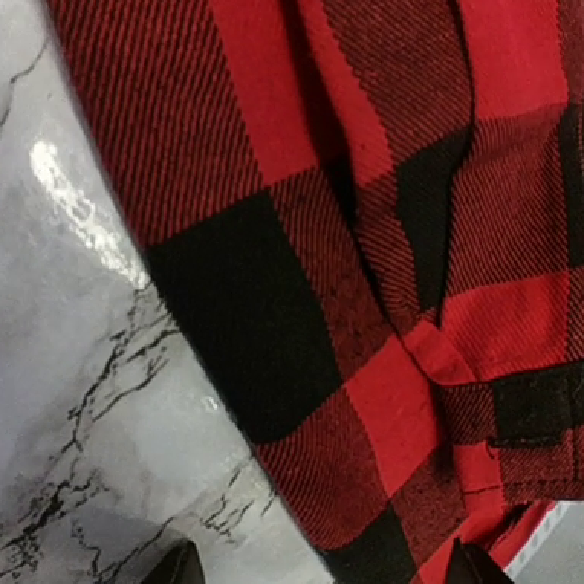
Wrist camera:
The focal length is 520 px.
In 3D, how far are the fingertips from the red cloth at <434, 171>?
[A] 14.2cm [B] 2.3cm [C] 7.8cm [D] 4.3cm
[C] 7.8cm
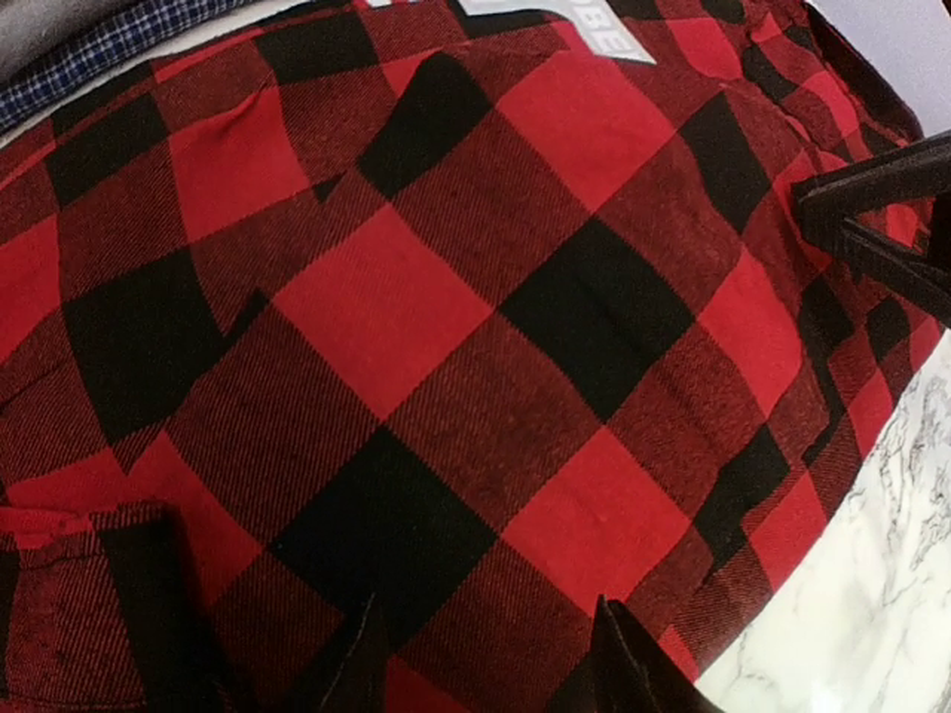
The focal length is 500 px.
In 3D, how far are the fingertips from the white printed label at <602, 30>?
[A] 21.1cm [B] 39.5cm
[A] 21.1cm
